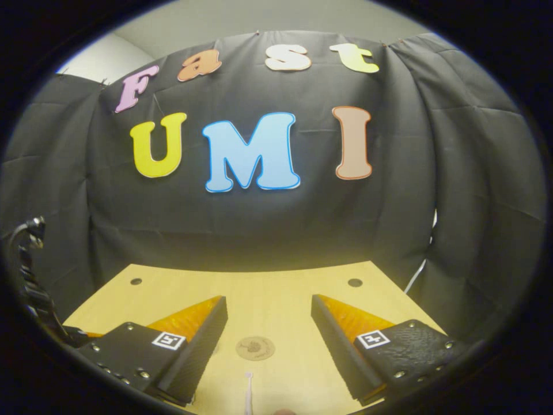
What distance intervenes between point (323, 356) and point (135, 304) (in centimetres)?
58.0

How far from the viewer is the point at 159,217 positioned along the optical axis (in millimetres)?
664

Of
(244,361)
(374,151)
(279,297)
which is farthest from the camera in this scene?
(374,151)

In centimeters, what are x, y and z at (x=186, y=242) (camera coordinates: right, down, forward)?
(-35.5, 15.1, 67.7)

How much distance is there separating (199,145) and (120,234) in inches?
25.17

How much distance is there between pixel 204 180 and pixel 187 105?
1.160 ft

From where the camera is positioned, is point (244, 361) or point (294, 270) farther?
point (294, 270)

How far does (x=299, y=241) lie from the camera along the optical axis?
649 mm

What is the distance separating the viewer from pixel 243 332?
35.0cm

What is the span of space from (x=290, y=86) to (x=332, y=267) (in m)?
0.76

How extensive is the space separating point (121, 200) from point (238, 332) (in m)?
0.80

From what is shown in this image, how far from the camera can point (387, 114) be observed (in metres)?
0.53

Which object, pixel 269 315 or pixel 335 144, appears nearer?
pixel 269 315

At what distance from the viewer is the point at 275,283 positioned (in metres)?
0.58

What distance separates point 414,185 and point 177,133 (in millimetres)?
897

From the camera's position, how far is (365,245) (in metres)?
0.66

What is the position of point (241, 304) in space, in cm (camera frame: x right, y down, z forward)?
(-10.0, 31.2, 47.4)

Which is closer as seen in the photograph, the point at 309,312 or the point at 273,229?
the point at 309,312

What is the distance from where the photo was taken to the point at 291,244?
2.140ft

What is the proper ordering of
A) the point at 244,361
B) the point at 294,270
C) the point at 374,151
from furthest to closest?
the point at 294,270, the point at 374,151, the point at 244,361

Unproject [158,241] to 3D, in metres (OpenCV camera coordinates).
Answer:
(-0.501, 0.151, 0.685)

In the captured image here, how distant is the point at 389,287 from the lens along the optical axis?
19.07 inches

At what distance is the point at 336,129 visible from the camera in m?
0.55
